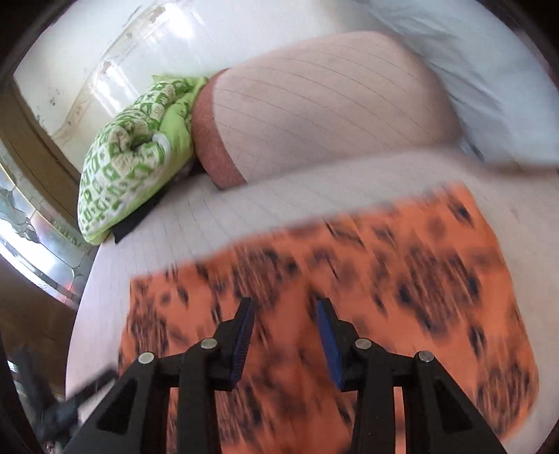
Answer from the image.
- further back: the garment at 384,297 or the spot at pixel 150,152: The spot at pixel 150,152
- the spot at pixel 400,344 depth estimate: 13.2 cm
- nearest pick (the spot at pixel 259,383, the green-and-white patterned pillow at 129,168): The spot at pixel 259,383
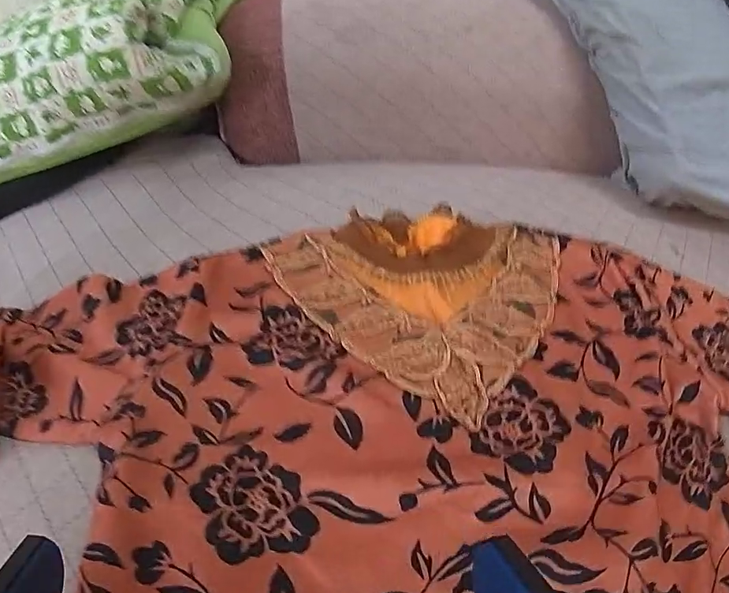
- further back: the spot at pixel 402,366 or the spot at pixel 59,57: The spot at pixel 59,57
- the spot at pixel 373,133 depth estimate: 54.6 cm
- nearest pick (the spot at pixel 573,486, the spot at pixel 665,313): The spot at pixel 573,486
